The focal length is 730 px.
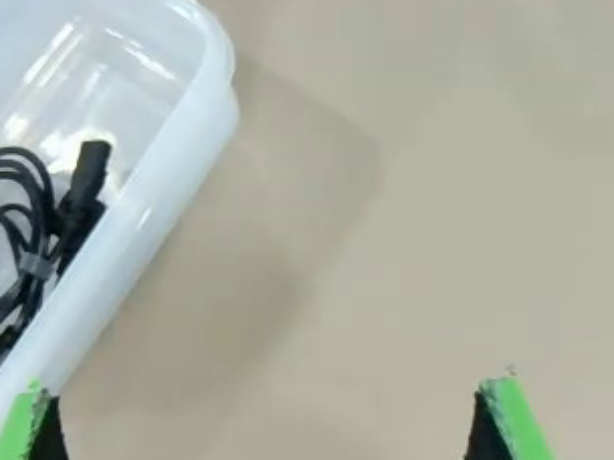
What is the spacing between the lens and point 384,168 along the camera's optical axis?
48.5 cm

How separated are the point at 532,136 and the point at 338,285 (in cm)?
16.3

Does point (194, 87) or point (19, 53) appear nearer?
point (194, 87)

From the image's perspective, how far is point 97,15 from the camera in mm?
509

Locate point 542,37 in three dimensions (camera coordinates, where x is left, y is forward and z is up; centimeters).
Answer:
(-16.5, 48.2, 13.3)

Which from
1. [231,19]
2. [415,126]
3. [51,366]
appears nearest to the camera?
[51,366]

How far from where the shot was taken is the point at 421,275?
46.7 centimetres

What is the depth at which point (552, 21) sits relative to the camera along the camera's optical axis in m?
0.483

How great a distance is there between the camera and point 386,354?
0.461 meters

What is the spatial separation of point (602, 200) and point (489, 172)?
3.07 inches

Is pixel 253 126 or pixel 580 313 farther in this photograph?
pixel 253 126

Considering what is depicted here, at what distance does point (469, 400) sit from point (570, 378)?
0.066m

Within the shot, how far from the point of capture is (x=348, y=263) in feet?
1.564

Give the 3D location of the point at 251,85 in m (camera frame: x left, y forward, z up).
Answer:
(0.039, 0.514, 0.103)

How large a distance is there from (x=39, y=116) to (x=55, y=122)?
0.016 m

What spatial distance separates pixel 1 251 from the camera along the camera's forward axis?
510mm

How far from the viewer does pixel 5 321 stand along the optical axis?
0.445 m
